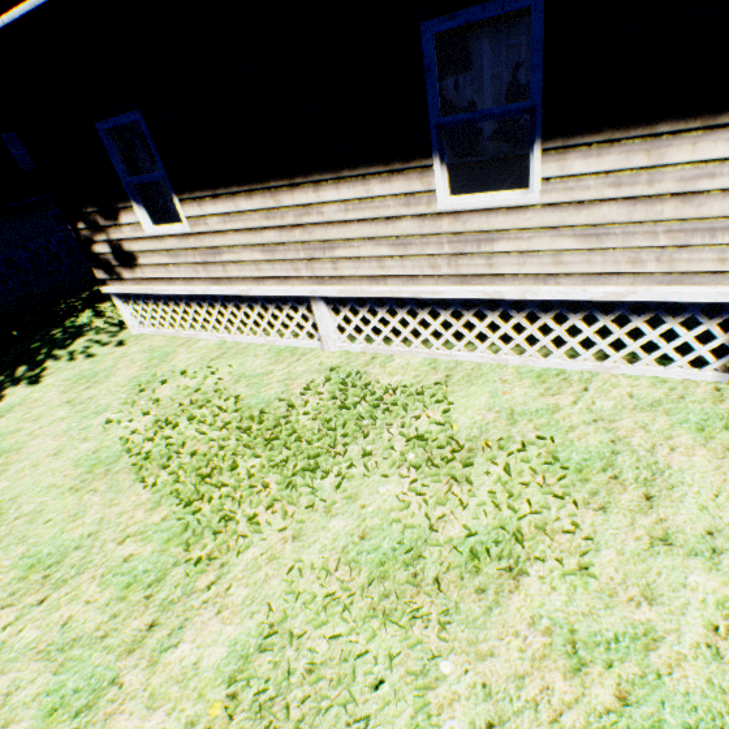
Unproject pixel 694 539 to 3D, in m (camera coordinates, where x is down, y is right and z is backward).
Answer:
(1.28, 2.42, -2.95)

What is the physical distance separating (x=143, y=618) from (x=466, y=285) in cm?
450

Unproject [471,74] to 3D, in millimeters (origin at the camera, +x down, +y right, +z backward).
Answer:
(-8313, 3090, -12192)

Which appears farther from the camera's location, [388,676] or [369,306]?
[369,306]

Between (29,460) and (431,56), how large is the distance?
6742 mm

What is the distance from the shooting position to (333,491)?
4.06 m

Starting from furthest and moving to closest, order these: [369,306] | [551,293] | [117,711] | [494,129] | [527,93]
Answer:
1. [494,129]
2. [527,93]
3. [369,306]
4. [551,293]
5. [117,711]

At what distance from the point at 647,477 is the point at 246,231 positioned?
5.59 m

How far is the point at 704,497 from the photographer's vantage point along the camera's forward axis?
321 cm

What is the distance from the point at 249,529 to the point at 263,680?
1.29m

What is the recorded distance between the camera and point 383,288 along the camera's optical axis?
17.7ft

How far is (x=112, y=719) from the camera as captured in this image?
8.99 feet

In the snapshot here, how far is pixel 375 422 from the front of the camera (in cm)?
476

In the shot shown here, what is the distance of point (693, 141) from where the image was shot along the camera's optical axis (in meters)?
3.36

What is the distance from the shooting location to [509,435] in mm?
4180

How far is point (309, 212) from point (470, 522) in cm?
410

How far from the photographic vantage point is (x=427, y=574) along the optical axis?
3.14m

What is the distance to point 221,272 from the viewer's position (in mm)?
6699

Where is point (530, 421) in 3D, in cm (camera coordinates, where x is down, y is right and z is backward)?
(60, 175, -434)

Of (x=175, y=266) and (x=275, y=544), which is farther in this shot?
(x=175, y=266)

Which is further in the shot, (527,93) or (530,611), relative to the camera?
(527,93)

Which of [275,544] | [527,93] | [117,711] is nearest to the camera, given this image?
[117,711]

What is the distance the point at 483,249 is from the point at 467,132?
10.4m
